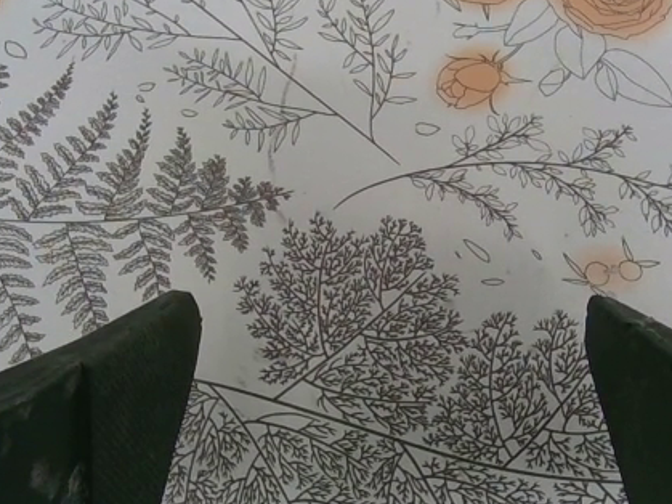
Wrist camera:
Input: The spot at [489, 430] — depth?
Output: about 6.4 inches
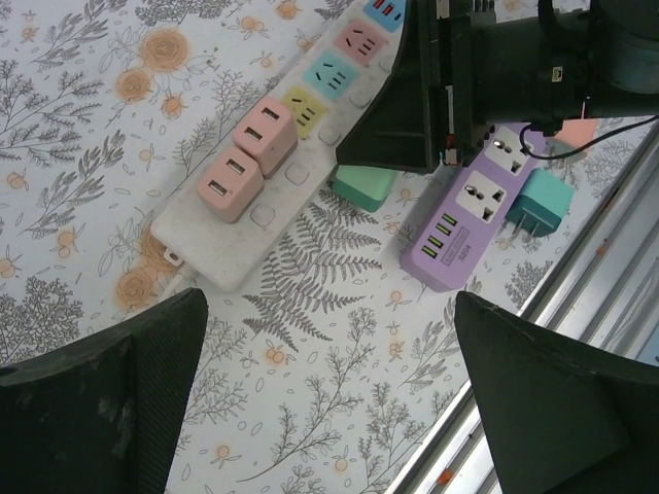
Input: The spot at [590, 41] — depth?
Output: about 6.8 inches
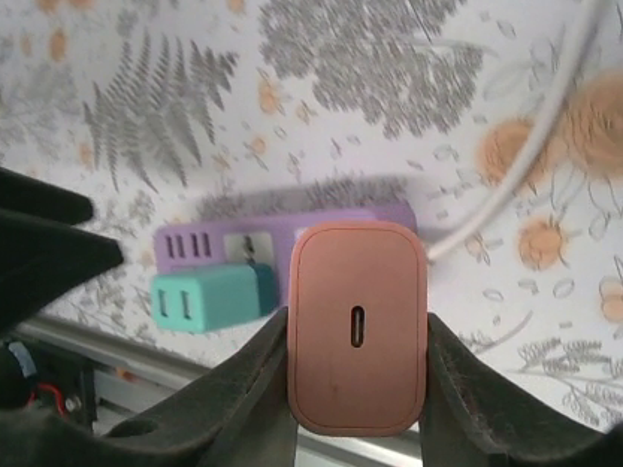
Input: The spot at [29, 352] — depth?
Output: about 20.4 inches
